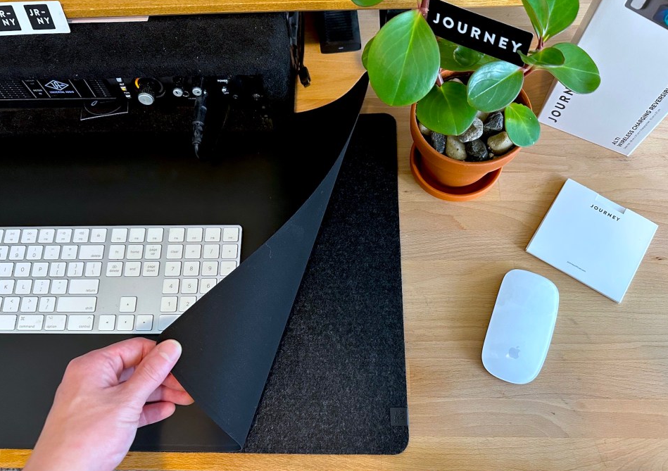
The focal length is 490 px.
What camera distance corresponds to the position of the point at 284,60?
1.82ft

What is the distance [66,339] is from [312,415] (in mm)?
299

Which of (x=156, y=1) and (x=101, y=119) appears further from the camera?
(x=101, y=119)

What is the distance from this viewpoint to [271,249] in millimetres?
515

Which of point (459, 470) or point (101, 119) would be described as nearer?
point (459, 470)

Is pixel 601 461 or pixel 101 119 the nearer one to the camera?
pixel 601 461

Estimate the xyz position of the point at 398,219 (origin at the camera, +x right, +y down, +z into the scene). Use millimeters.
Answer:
(82, -20, 616)

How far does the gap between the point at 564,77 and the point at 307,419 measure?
433mm

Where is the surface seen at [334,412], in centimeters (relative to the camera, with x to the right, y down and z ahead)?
(0, 20, 54)

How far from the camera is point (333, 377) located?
550 millimetres

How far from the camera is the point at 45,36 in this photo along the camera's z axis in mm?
549

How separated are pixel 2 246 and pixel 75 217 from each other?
9cm

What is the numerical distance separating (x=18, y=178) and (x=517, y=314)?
0.65m

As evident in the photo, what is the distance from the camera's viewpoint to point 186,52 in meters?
0.53

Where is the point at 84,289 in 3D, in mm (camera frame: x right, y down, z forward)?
(-293, 64, 570)

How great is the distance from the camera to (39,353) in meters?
0.56

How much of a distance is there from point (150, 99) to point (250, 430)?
403 mm

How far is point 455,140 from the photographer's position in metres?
0.53

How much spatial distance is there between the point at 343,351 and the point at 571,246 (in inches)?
11.8

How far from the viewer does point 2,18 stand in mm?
526

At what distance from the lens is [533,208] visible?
0.61 m
